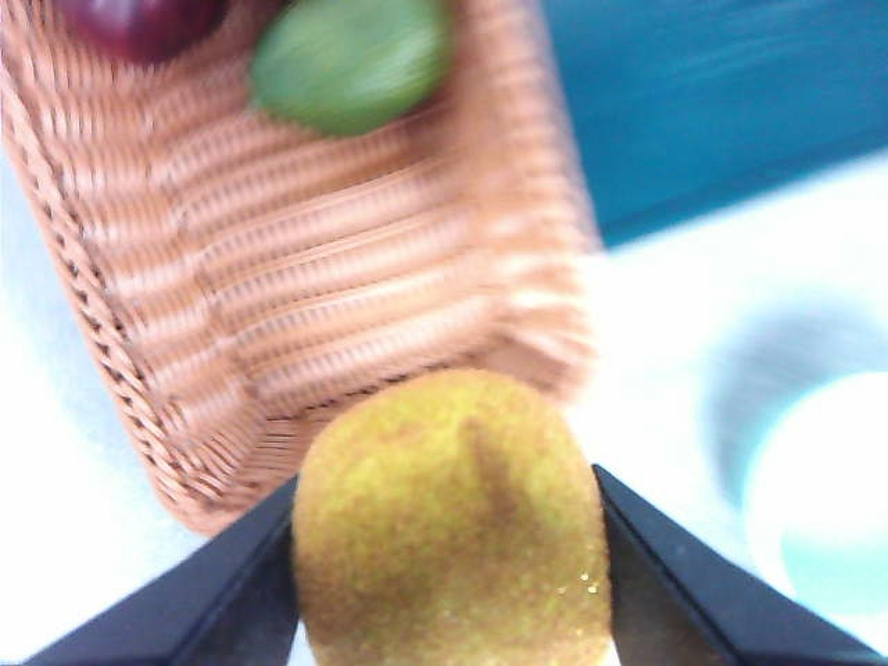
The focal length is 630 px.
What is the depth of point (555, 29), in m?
0.30
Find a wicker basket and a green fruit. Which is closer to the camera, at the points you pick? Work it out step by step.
Wicker basket: at (260, 271), depth ≈ 30.4 cm
Green fruit: at (340, 65), depth ≈ 24.9 cm
Compare the depths: 24.9 < 30.4
Answer: green fruit
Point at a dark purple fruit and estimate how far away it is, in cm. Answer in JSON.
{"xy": [140, 31], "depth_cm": 24.8}
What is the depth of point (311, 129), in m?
0.27
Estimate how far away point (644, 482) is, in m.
0.34
